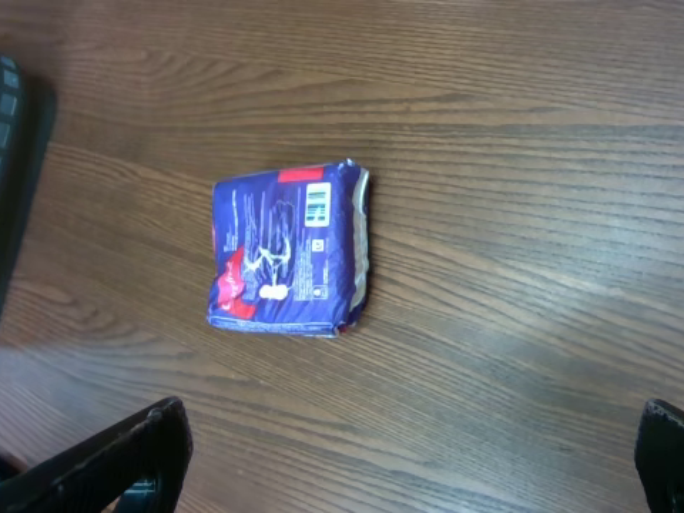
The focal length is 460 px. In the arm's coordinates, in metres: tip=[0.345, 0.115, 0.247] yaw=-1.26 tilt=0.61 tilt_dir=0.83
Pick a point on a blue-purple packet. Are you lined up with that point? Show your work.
Blue-purple packet: at (289, 213)
Where the gripper would land if it went straight down: (528, 333)
Offset right in the picture ≈ -0.166 m
Offset up in the picture ≈ 0.088 m
Picture right, in the arm's axes = (cos(yaw), sin(yaw)) = (cos(-1.26), sin(-1.26)) = (0.306, -0.952)
Picture up, in the arm's axes = (-sin(yaw), cos(yaw)) = (0.952, 0.306)
Move = offset right × picture right + offset up × picture up = -0.166 × (0.306, -0.952) + 0.088 × (0.952, 0.306) = (0.033, 0.185) m
Target = tip + move = (0.345, 0.115) + (0.033, 0.185) = (0.378, 0.300) m
Distance to move = √(0.033² + 0.185²) = 0.188 m
Lined up (within 0.02 m)? 0.188 ≥ 0.02, so no
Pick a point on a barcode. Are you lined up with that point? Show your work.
Barcode: at (318, 190)
Where the gripper would land if it went straight down: (528, 333)
Offset right in the picture ≈ -0.143 m
Offset up in the picture ≈ 0.104 m
Picture right, in the arm's axes = (cos(yaw), sin(yaw)) = (cos(-1.26), sin(-1.26)) = (0.306, -0.952)
Picture up, in the arm's axes = (-sin(yaw), cos(yaw)) = (0.952, 0.306)
Move = offset right × picture right + offset up × picture up = -0.143 × (0.306, -0.952) + 0.104 × (0.952, 0.306) = (0.055, 0.168) m
Target = tip + move = (0.345, 0.115) + (0.055, 0.168) = (0.400, 0.283) m
Distance to move = √(0.055² + 0.168²) = 0.177 m
Lined up (within 0.02 m)? 0.177 ≥ 0.02, so no
